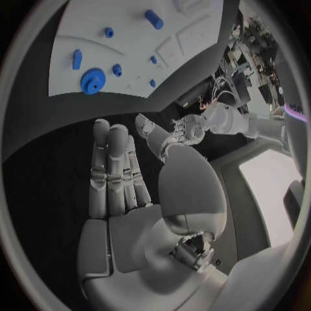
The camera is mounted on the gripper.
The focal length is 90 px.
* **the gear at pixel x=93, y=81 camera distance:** 5.2in.
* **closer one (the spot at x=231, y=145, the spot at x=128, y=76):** The spot at x=128, y=76.
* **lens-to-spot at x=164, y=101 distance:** 23.5in.
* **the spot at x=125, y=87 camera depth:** 9.8in.
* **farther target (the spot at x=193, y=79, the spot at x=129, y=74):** The spot at x=193, y=79.
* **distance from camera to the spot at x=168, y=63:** 9.2in.
